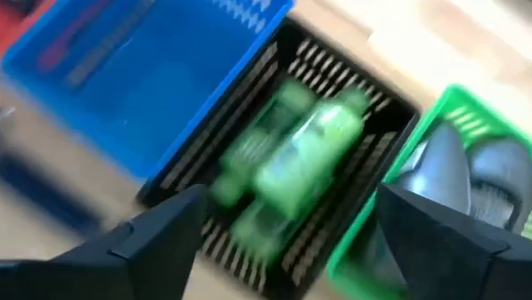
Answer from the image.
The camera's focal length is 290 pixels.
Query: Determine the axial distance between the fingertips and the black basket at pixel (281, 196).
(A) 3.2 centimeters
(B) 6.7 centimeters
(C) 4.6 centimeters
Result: (B)
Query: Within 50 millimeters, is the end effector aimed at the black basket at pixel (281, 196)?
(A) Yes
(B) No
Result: (A)
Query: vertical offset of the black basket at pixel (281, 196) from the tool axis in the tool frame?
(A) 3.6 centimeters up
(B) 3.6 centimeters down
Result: (B)
